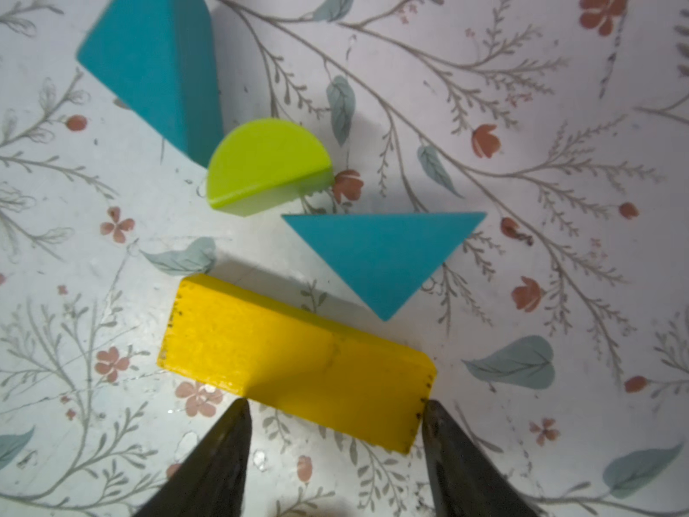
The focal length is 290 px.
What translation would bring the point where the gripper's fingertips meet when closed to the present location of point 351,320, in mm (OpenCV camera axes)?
(5, -28, 15)

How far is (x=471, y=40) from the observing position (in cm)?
10.7

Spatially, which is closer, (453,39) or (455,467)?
(455,467)

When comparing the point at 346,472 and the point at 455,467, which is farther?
the point at 346,472

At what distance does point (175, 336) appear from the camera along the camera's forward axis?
94 mm

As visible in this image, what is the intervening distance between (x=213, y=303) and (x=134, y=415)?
0.061 meters

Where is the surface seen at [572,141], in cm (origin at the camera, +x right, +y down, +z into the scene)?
(8.5, -4.1, 11.0)

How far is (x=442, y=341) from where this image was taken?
11.2 cm

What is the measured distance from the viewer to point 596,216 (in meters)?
0.111

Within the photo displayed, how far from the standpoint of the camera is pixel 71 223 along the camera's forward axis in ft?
0.352

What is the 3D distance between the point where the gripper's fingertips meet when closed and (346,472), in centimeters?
3.3

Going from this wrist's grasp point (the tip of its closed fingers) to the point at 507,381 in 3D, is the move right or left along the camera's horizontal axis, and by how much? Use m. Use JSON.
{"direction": "right", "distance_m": 0.064}

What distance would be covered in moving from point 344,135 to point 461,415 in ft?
0.358

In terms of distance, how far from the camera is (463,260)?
0.111m

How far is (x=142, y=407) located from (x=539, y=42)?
0.197 metres

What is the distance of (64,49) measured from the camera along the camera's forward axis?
0.105m

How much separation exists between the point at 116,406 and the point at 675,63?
243mm

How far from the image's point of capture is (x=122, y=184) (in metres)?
0.107

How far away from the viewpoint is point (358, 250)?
80 mm

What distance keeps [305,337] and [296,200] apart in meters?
0.046

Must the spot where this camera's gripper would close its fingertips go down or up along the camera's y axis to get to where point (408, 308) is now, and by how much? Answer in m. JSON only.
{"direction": "up", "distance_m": 0.032}

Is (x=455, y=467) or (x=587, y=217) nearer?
(x=455, y=467)

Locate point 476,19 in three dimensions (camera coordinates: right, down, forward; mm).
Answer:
(49, -82, 107)

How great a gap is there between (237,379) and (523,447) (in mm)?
111

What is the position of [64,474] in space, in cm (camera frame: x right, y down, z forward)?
(-11.0, 7.9, 11.1)
